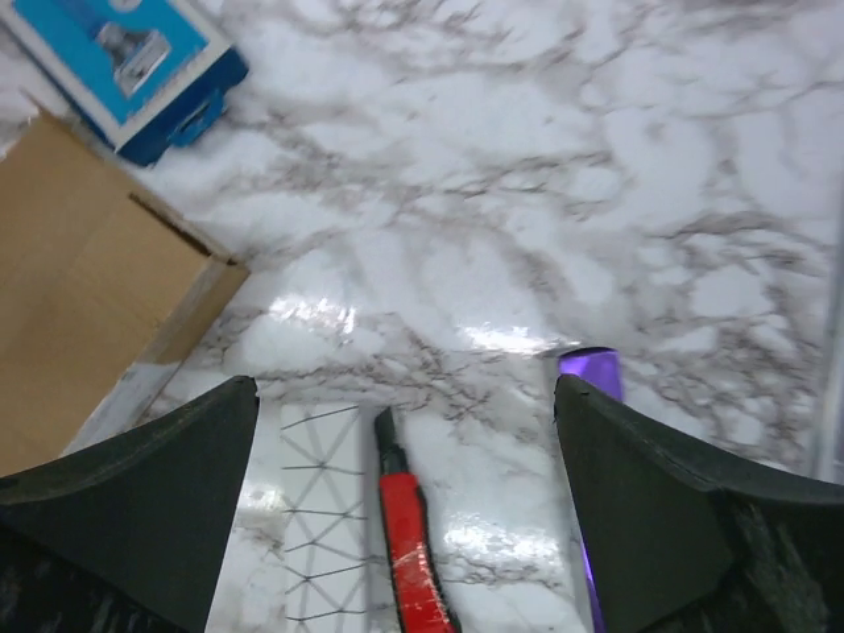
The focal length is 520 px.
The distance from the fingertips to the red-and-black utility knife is 0.268 m.
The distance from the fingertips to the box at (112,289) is 0.259 m.
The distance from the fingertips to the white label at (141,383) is 0.264 m.
